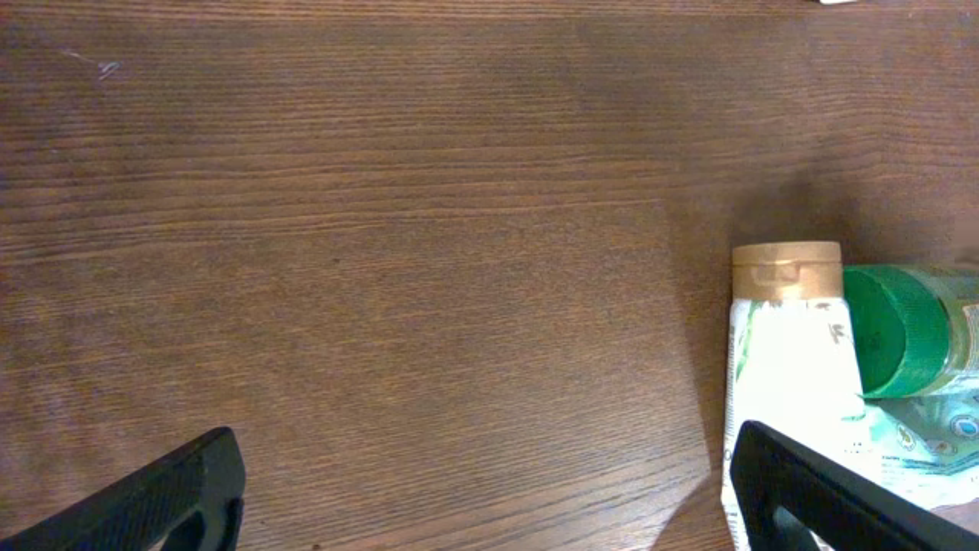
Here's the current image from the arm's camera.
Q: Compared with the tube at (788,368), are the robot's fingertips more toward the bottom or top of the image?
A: The robot's fingertips are nearer the bottom of the image than the tube at (788,368).
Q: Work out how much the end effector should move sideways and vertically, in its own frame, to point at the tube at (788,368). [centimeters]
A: Move 14.0 centimeters right and 6.7 centimeters down.
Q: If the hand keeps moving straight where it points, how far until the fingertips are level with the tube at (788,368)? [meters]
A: I'd say 0.118 meters.
